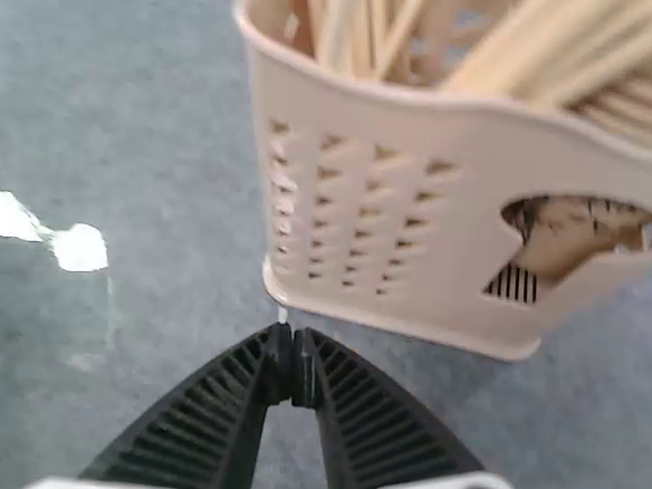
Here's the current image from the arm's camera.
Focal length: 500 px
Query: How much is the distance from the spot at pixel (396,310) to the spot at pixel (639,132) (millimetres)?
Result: 137
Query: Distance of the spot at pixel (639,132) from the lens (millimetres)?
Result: 128
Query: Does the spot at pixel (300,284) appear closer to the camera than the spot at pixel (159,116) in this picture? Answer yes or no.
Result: Yes.
